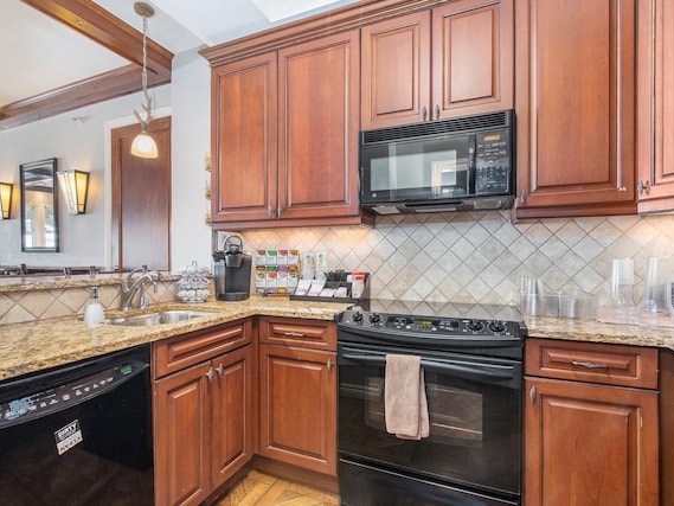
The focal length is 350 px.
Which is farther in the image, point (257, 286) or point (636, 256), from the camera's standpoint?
point (257, 286)

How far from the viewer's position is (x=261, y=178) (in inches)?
88.6

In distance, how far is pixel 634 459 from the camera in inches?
52.6

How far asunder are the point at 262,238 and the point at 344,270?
0.72 m

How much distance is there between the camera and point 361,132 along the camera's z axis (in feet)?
6.44

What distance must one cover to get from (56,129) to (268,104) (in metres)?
3.43

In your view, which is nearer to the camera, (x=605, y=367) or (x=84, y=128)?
(x=605, y=367)

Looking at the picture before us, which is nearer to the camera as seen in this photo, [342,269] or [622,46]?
[622,46]

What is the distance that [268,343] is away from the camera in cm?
188

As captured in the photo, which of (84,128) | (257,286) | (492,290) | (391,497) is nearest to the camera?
(391,497)

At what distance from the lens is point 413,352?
1579 millimetres

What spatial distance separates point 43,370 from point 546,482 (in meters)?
1.84

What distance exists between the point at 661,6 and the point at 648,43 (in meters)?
0.13

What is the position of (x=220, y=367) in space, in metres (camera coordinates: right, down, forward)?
(-0.56, 0.55, 1.64)

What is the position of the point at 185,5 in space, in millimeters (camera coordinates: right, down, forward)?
(-956, -1553, 2130)

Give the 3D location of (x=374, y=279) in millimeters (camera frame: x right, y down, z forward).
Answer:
(244, 172, 2300)

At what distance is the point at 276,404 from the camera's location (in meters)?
1.86

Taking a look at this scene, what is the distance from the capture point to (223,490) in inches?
67.7

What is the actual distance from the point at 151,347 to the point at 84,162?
11.3 feet

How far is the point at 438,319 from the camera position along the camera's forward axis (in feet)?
5.37

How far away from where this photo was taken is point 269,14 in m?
2.38

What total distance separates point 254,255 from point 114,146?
7.32 feet

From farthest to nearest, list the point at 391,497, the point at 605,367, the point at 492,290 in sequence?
the point at 492,290 → the point at 391,497 → the point at 605,367
